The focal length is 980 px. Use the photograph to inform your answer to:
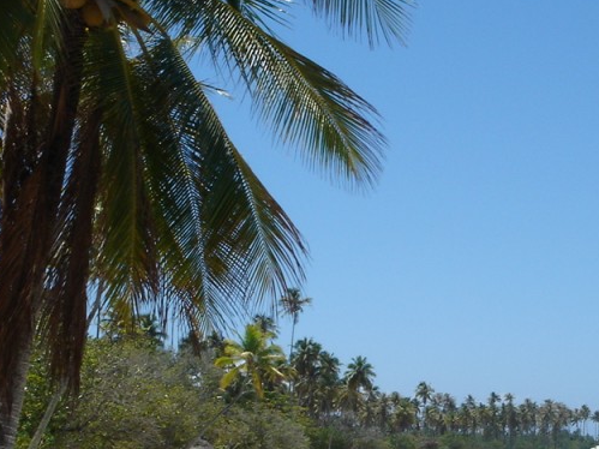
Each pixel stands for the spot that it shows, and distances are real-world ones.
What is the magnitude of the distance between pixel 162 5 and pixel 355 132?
165cm

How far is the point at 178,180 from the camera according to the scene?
6931 millimetres

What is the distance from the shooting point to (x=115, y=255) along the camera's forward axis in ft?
20.6

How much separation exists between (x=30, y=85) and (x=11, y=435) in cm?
224

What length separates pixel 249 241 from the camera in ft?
22.2

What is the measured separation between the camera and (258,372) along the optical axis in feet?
172

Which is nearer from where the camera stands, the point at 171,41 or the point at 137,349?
the point at 171,41

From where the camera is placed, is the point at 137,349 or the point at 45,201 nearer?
the point at 45,201

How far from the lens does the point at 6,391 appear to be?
249 inches

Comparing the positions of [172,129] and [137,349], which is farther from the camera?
[137,349]

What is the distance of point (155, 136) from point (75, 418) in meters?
27.4

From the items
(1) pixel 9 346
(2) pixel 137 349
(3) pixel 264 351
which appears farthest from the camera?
(3) pixel 264 351

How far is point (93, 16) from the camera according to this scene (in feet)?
21.1

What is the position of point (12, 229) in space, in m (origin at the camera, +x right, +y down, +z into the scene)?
(-1.71, 0.04, 6.21)

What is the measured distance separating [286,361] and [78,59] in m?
49.9

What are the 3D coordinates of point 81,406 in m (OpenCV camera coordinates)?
(-7.01, 5.91, 32.55)

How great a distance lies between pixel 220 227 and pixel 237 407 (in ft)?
181

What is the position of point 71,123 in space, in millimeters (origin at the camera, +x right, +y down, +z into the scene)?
(-1427, -632, 6525)

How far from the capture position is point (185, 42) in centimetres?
764

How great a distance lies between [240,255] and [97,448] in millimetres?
30336

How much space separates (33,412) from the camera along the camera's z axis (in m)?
27.3

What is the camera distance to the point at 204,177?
679cm

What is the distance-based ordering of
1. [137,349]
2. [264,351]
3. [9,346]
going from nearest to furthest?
[9,346]
[137,349]
[264,351]
